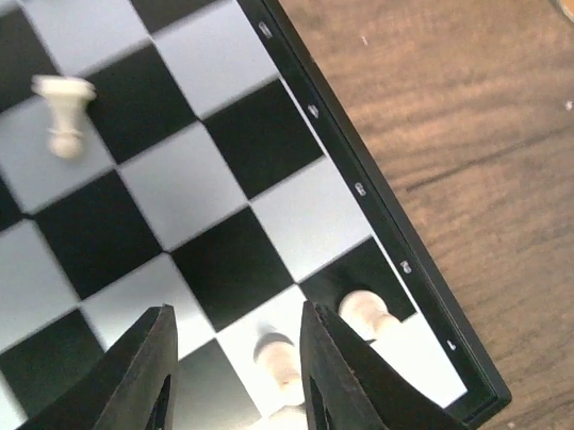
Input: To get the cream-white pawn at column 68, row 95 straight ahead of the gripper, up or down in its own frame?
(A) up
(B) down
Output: (A)
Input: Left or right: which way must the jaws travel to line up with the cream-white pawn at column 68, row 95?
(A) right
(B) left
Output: (B)
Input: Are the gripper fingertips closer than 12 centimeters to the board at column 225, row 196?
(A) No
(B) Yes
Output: (B)
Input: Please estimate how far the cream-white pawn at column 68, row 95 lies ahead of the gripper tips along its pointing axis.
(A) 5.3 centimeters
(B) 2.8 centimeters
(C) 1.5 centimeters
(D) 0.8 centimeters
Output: (A)
